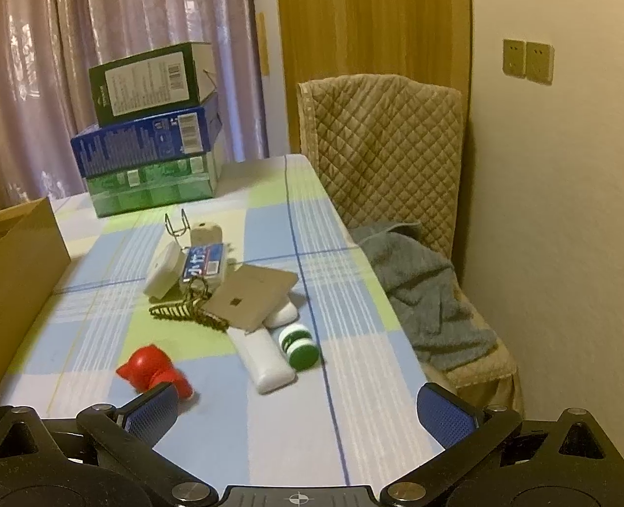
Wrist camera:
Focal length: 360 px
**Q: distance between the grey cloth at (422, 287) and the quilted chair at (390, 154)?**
330 millimetres

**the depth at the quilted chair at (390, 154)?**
874 millimetres

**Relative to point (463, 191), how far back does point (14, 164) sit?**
386 millimetres

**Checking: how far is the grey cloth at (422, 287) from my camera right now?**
818 millimetres

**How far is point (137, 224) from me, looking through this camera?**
646 millimetres

